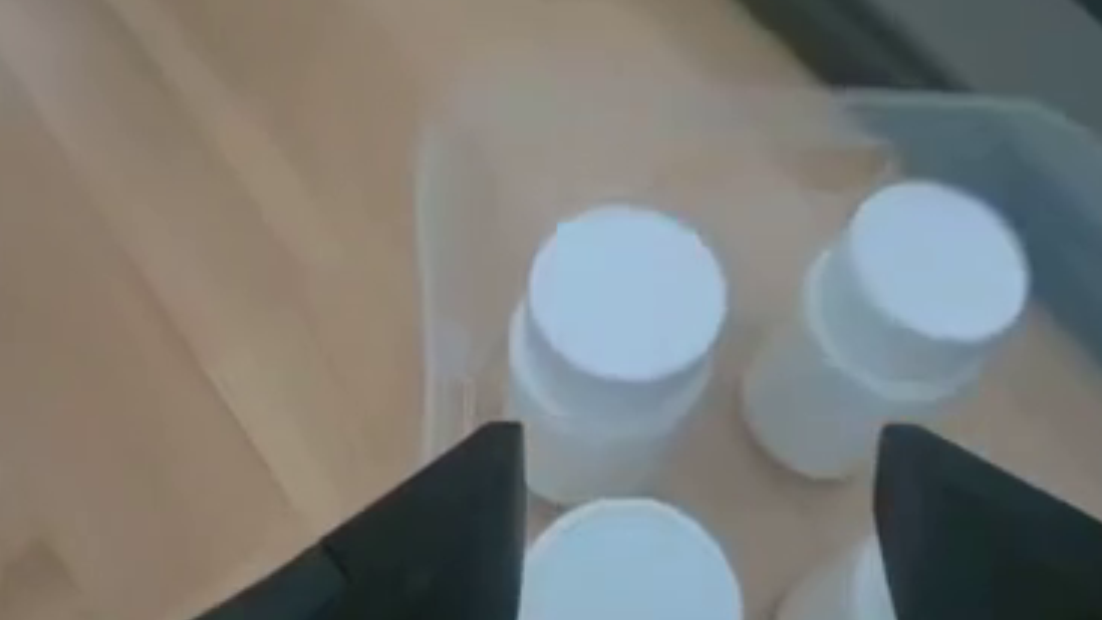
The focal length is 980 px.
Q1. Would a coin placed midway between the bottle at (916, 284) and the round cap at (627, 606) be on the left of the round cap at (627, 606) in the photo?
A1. No

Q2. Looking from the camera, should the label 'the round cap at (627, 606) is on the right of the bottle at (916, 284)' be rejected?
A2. Yes

